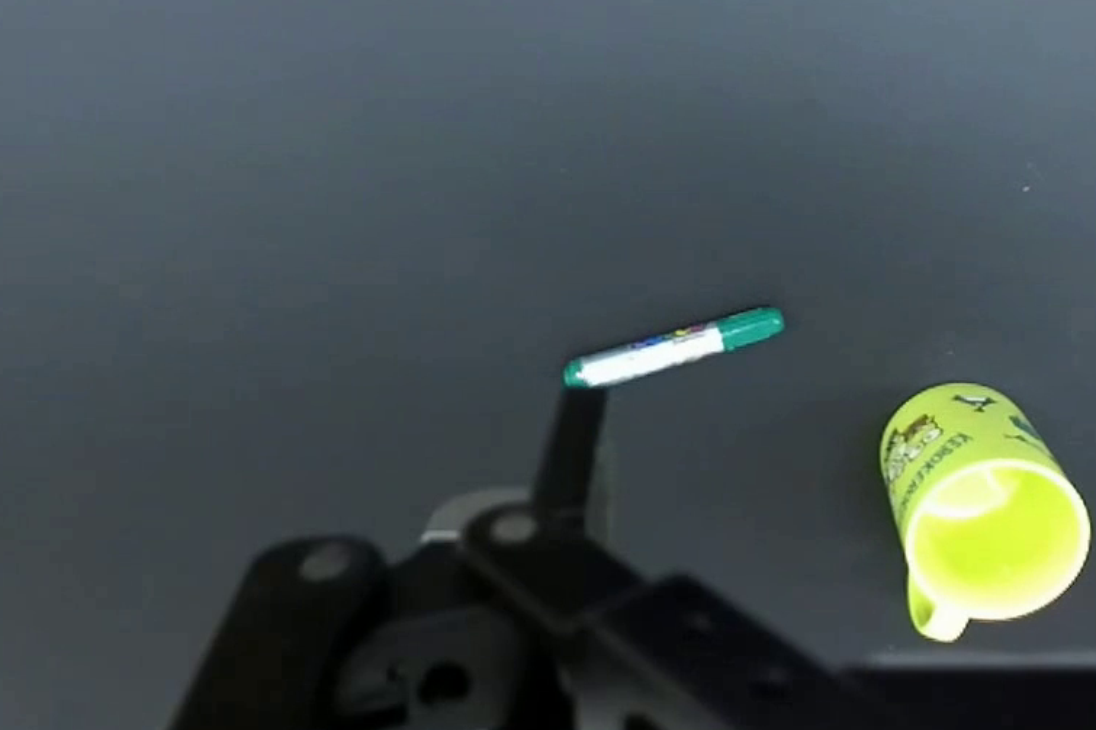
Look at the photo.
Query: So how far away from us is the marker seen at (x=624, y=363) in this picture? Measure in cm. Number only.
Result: 56.2
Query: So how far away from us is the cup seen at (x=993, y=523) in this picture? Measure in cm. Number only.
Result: 56.9
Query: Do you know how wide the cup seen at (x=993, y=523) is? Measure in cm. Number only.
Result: 8.7
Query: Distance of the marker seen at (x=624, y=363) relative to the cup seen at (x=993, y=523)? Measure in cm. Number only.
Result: 21.5
